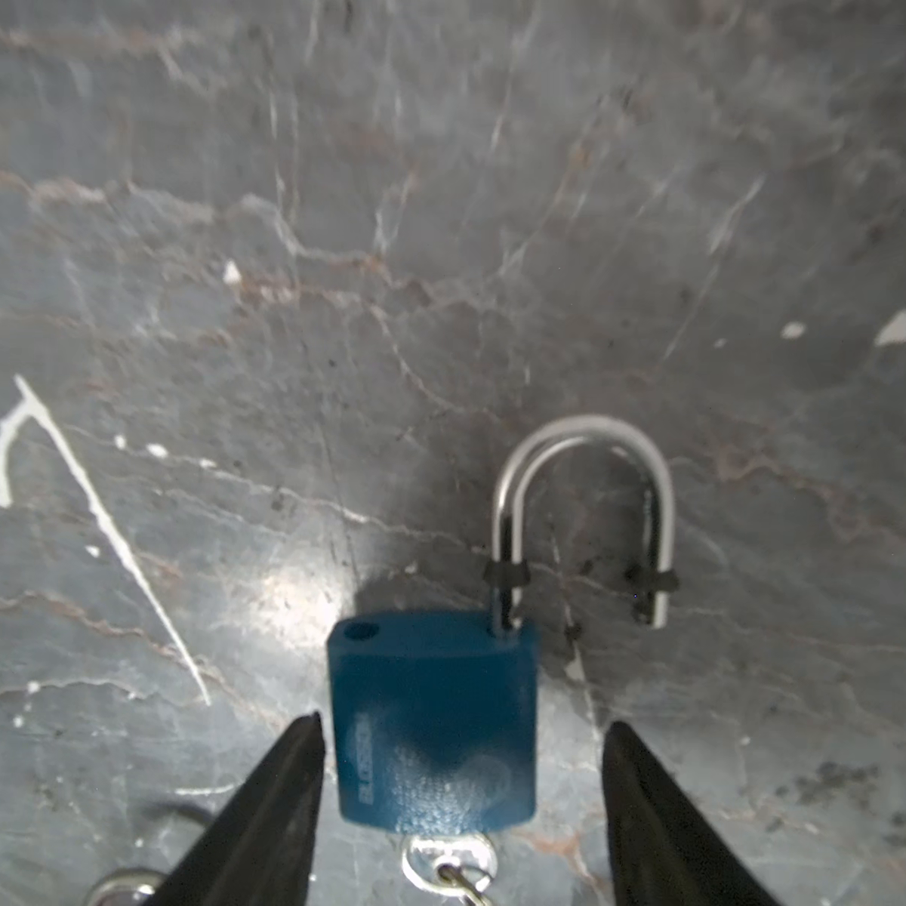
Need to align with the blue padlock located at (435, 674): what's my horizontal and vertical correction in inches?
left: 0.1 inches / up: 0.7 inches
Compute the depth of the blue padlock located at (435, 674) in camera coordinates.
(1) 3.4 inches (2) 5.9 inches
(1) 3.4 inches
